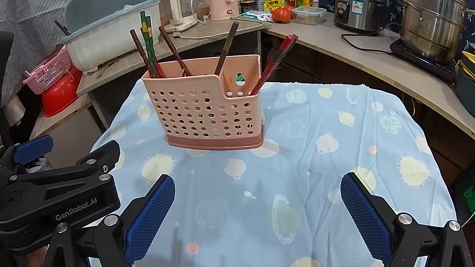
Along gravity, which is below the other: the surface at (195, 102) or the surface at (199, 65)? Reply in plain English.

Of the surface at (195, 102) and the surface at (199, 65), the surface at (195, 102) is lower.

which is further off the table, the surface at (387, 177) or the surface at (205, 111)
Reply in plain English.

Of the surface at (387, 177) and the surface at (205, 111), the surface at (205, 111) is higher.

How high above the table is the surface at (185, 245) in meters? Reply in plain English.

Relative to the table, the height of the surface at (185, 245) is 0.000 meters.

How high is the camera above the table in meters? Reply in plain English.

The lens's height over the table is 0.269 meters.

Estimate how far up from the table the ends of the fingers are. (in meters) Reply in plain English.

The tool tip's height over the table is 0.156 meters.

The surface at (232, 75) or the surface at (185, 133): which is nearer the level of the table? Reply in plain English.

Of the surface at (232, 75) and the surface at (185, 133), the surface at (185, 133) is lower.

